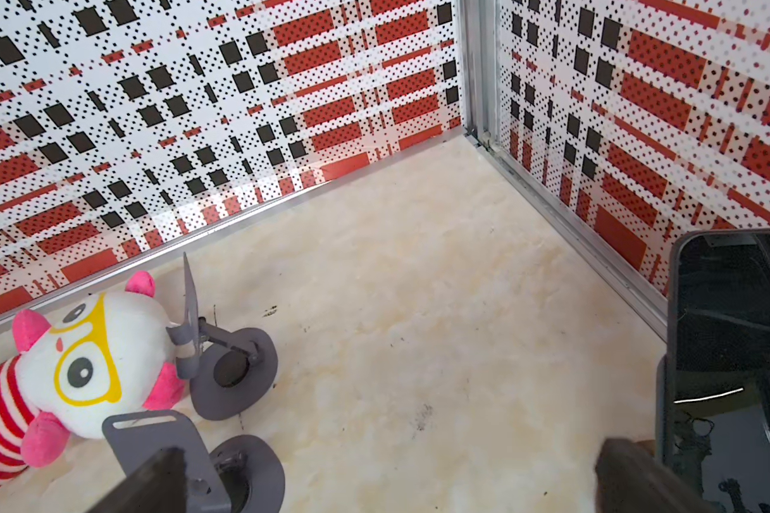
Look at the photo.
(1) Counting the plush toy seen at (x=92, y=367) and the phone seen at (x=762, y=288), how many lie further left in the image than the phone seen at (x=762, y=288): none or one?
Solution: One.
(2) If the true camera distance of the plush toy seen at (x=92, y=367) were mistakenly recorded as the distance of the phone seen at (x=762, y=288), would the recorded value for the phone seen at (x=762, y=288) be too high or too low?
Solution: Too high.
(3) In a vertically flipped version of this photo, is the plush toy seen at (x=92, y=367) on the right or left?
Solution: Left.
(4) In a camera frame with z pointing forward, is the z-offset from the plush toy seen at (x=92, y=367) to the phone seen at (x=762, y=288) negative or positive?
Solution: Negative.
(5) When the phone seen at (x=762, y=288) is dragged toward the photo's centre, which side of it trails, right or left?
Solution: Right.
